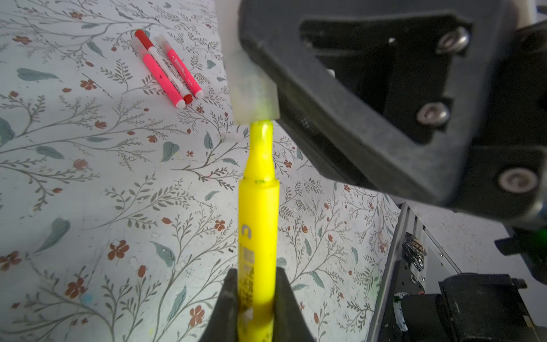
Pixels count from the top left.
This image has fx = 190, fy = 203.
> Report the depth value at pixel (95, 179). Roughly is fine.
The depth is 20 cm.
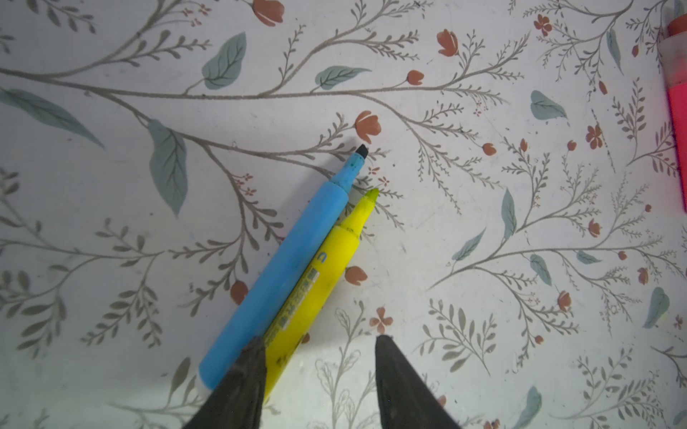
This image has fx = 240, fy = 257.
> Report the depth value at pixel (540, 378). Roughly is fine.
The depth is 15 cm.
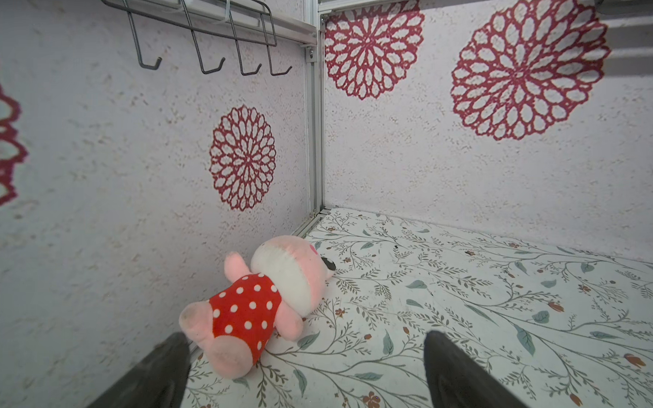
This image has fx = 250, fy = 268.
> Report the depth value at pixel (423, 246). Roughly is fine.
The depth is 48 cm.
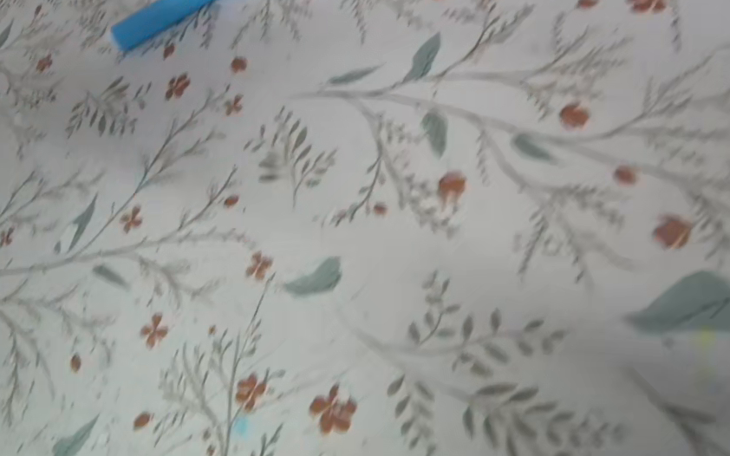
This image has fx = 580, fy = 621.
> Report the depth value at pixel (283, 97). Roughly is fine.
The depth is 29 cm.
